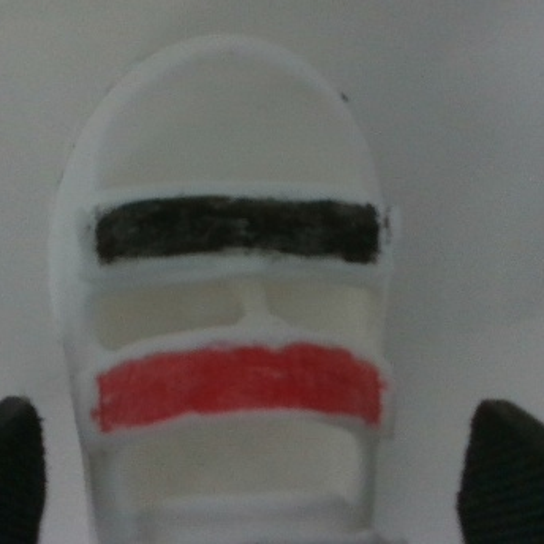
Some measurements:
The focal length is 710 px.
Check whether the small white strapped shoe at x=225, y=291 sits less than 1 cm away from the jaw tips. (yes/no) No.
